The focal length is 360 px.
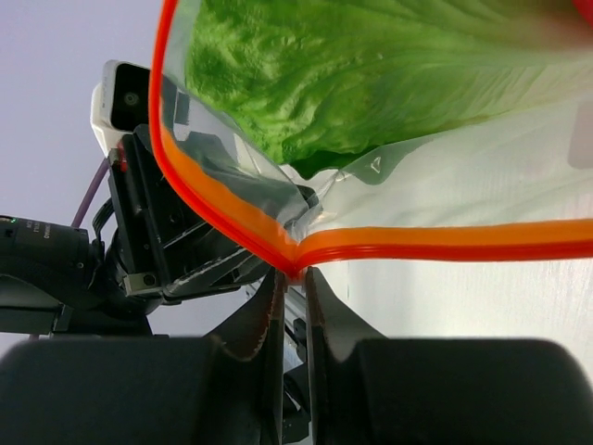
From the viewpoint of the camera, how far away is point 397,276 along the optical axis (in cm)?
31.9

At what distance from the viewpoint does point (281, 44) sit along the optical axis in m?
0.122

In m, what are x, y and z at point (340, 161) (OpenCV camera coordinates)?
(0.020, -0.031, 0.189)

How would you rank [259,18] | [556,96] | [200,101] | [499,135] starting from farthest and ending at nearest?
[499,135] → [556,96] → [200,101] → [259,18]

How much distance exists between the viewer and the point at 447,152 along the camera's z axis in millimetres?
230

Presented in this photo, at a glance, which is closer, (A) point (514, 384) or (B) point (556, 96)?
(A) point (514, 384)

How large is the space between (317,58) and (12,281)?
0.735ft

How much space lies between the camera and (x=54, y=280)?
22.9cm

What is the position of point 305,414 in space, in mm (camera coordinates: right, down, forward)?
(4, 215, 399)

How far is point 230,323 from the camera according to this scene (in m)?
0.087

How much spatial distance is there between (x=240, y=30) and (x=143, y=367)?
0.116m

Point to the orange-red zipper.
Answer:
(445, 239)

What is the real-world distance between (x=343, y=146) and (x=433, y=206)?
113mm

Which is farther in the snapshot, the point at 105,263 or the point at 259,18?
the point at 105,263

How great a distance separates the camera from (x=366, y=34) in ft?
0.409

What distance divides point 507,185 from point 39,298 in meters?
0.297

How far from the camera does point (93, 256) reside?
24.6 cm

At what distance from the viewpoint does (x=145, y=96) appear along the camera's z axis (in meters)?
0.247
